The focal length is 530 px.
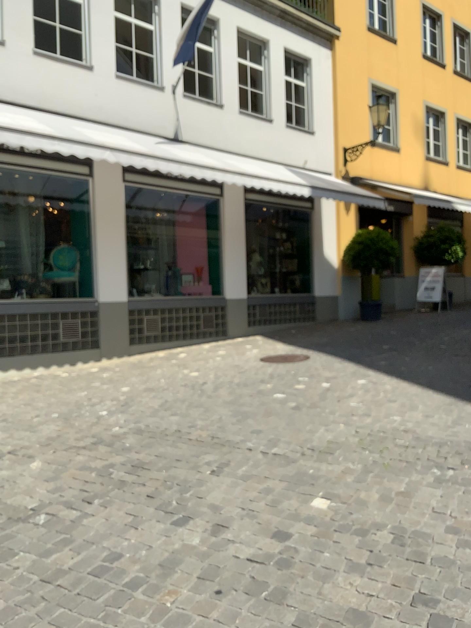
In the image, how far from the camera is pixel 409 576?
228cm

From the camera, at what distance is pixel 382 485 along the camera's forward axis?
3.19m

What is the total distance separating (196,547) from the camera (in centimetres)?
254

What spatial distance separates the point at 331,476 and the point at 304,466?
229mm

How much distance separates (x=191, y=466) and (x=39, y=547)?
1198 millimetres

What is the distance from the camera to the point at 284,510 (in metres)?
2.90

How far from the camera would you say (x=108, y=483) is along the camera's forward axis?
3.31 metres

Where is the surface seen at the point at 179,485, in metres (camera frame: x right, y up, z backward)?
(-0.35, -1.07, -3.25)

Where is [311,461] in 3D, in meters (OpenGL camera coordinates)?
(0.52, -1.03, -3.62)

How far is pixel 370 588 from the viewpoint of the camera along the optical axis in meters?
2.20

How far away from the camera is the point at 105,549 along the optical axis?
2.54m

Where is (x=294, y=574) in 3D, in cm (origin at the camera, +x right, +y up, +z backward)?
(25, -115, -231)

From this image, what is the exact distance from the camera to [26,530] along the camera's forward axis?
2744 millimetres

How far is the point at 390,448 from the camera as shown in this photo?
12.6ft
